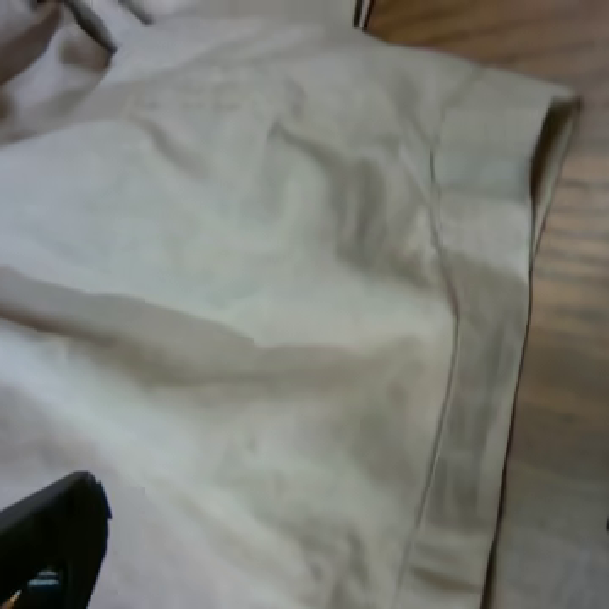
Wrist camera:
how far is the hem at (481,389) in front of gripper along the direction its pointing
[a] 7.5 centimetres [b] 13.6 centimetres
a
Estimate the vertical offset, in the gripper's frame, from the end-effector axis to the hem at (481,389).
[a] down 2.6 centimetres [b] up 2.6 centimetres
a
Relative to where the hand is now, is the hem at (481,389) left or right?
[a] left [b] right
b
